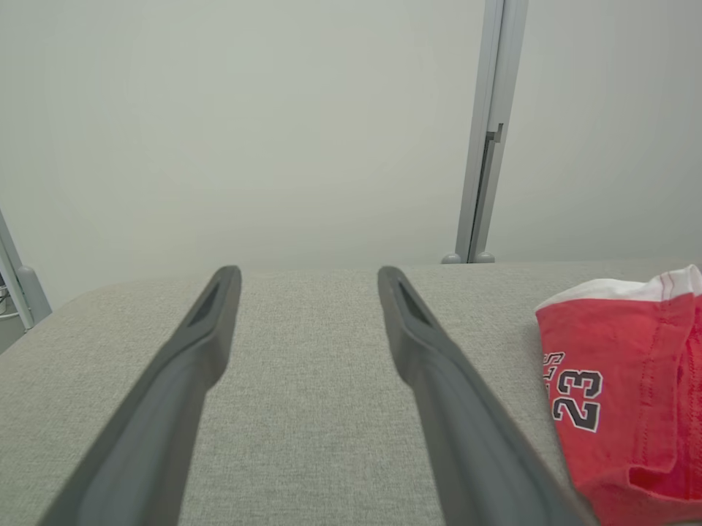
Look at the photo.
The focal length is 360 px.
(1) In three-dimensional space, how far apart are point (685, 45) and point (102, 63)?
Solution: Just about 1018 mm.
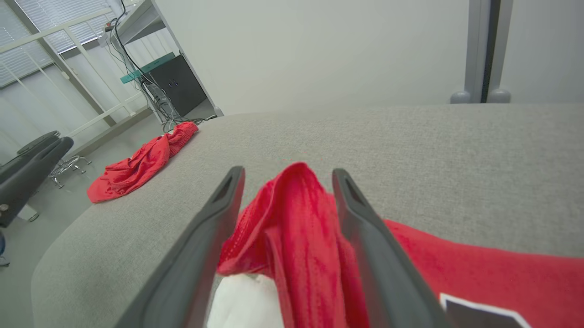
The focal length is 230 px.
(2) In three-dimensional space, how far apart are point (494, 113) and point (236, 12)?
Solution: Just about 723 mm.
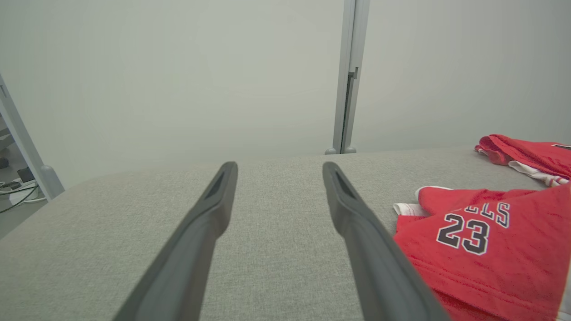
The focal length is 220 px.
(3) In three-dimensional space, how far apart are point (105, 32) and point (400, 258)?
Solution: Just about 791 mm.
